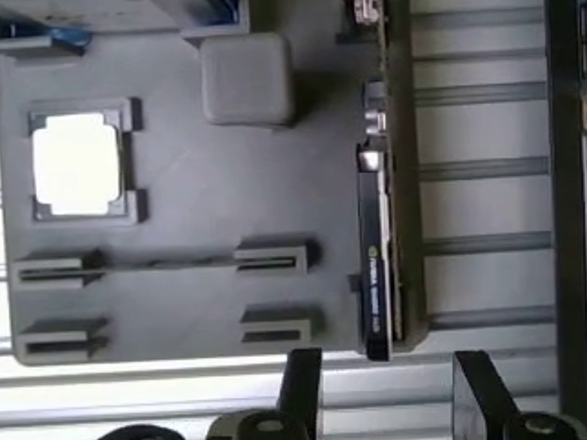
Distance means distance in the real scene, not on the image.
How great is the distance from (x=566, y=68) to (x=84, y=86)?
9.59 inches

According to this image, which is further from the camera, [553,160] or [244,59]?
[553,160]

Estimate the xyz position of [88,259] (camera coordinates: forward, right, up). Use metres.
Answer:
(0.371, -0.103, -0.019)

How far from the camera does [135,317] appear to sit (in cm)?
38.5

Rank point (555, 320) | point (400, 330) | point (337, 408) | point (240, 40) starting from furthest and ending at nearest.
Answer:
point (337, 408), point (555, 320), point (400, 330), point (240, 40)

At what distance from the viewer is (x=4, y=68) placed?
0.374m

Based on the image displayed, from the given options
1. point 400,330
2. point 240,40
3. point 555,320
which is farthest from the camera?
point 555,320

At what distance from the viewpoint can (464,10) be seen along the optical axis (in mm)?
361

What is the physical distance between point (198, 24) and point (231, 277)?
0.423ft

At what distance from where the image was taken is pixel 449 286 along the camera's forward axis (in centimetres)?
37.8

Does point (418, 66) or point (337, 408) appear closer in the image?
point (418, 66)

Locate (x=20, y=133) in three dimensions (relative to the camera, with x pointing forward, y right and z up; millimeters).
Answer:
(370, -138, 44)

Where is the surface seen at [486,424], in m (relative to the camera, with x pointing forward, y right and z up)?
(0.120, 0.032, -0.034)

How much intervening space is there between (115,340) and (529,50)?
26.4 centimetres

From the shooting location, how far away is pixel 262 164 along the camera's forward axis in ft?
1.217

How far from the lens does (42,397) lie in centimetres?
40.1

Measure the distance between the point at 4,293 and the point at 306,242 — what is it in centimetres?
16.3

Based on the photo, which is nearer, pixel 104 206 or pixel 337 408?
pixel 104 206

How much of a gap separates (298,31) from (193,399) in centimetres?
20.1

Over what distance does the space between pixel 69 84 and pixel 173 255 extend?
0.337 feet

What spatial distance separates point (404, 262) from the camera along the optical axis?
0.358 meters

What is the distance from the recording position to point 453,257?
376 mm

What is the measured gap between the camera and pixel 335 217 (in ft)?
1.222
